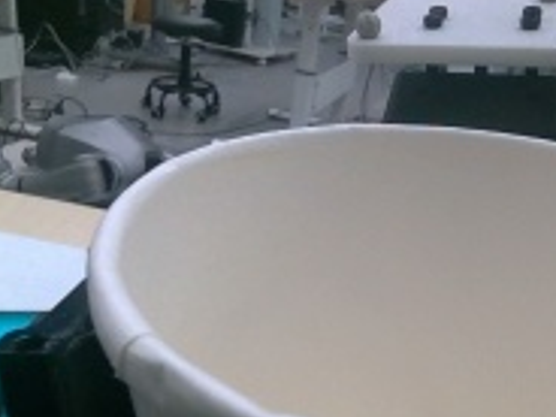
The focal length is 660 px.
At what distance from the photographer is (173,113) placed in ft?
11.154

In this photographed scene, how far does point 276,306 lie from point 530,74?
7.6 cm

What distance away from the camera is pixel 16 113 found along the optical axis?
277.9 cm

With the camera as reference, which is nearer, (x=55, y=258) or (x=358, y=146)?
(x=358, y=146)

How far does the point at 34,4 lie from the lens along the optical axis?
3.882 m

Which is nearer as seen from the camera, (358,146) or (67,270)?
(358,146)

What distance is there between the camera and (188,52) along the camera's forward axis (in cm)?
345.0

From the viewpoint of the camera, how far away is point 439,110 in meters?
0.142

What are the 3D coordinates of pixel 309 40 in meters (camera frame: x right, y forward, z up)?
(0.136, 2.661, 0.663)

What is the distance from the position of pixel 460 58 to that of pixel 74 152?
1.999 m

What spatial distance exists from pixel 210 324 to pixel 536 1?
10.2cm

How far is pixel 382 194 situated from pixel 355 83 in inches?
136.87

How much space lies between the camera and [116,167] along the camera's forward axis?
195.1 cm

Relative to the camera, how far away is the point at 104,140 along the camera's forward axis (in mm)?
2045

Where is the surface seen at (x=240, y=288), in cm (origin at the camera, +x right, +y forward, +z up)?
(-0.5, 9.8, -1.2)

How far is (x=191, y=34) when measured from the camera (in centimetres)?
345.1

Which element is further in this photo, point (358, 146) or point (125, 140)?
point (125, 140)

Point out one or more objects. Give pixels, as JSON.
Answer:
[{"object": "cup", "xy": [469, 300]}]
